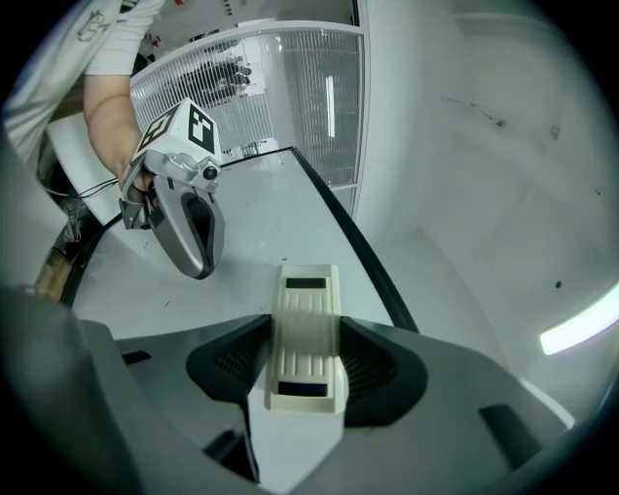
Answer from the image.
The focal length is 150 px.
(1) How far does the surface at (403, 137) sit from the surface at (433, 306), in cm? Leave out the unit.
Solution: 211.3
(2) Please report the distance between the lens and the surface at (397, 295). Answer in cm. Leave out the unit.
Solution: 13.2
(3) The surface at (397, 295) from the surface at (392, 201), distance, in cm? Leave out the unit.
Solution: 191.5
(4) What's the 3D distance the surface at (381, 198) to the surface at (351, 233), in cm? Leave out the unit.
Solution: 171.7
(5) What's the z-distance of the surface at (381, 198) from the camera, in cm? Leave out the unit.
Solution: 160.1
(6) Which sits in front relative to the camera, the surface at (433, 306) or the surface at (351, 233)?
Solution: surface at (351, 233)
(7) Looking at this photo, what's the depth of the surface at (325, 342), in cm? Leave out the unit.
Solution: 8.8
